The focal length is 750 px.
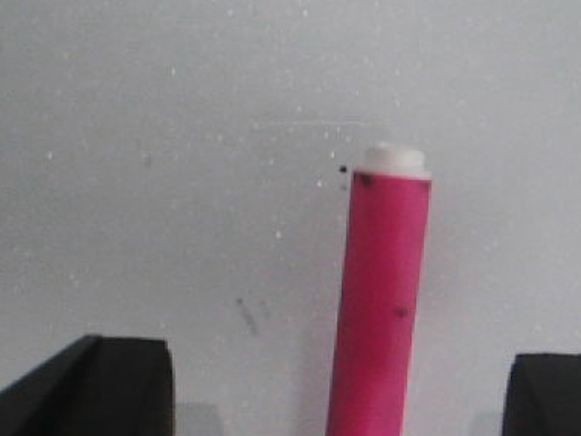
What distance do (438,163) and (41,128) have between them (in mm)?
85

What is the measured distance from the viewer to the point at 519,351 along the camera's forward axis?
0.518ft

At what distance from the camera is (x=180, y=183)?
163 millimetres

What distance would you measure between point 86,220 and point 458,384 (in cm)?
8.8

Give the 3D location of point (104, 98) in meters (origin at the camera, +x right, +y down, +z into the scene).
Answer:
(-0.039, -0.025, 0.163)

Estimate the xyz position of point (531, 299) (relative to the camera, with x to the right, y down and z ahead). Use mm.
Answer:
(52, 18, 157)

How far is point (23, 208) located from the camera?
166mm

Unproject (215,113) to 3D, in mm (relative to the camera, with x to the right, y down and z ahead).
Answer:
(-16, -22, 161)

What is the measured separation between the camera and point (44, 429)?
9.1 cm

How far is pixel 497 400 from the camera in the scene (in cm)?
15.9

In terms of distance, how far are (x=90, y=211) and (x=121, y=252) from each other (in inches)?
0.43

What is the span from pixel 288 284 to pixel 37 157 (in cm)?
6.0

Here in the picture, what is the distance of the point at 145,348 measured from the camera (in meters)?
0.11

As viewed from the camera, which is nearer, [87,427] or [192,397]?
[87,427]

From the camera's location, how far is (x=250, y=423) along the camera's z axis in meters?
0.16

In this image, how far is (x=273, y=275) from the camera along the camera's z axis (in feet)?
0.53

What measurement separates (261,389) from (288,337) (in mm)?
13

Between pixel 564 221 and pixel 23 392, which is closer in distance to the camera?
pixel 23 392

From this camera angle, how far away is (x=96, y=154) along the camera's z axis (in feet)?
0.54

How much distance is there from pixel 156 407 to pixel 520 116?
0.10 metres

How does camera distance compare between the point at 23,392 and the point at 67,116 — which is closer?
the point at 23,392
